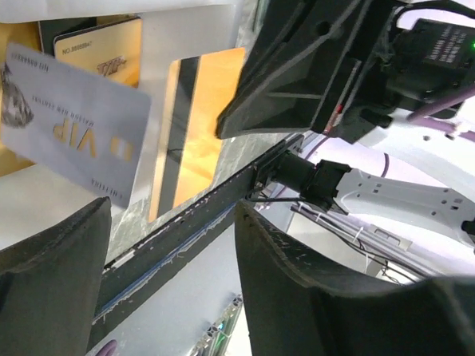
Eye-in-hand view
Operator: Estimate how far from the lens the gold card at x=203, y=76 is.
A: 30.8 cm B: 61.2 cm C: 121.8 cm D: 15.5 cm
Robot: D: 15.5 cm
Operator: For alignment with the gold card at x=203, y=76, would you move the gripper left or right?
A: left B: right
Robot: B: right
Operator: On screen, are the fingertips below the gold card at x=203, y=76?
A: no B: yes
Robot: B: yes
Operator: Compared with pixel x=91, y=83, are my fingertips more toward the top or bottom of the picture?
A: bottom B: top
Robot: A: bottom
